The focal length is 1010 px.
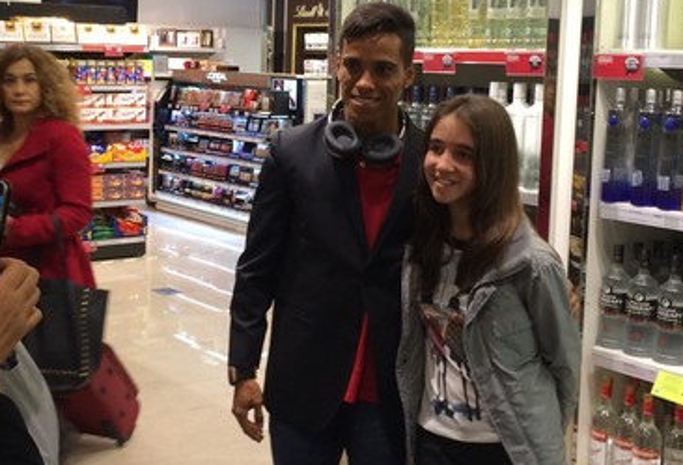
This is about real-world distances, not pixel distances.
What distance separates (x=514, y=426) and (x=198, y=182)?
8701 millimetres

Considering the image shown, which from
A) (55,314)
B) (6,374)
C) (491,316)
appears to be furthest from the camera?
(55,314)

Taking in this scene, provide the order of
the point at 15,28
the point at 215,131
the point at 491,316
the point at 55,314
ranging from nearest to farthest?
the point at 491,316 < the point at 55,314 < the point at 15,28 < the point at 215,131

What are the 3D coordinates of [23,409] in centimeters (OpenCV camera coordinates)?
(-55, 31, 172)

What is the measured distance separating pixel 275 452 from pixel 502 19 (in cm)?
184

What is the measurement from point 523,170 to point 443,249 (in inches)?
49.1

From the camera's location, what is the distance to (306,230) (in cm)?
245

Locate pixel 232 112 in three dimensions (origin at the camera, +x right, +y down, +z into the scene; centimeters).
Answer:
(-113, -124, 1039)

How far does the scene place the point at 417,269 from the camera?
7.83 feet

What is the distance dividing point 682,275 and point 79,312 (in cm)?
196

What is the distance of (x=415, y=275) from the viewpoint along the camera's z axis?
2.39m

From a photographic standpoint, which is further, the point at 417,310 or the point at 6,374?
the point at 417,310

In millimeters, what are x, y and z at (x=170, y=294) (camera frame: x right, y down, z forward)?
(-1255, 454, 7341)

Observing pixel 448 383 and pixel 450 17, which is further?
pixel 450 17

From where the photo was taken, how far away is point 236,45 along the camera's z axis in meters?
16.2

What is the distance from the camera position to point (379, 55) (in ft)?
7.84

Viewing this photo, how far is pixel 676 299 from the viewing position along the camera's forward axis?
3.13 m

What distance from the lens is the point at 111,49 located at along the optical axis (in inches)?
334

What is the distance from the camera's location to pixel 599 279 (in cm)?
326

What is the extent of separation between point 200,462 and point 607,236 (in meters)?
2.03

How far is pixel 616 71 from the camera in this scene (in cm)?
307

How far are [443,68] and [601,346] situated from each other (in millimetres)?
1094
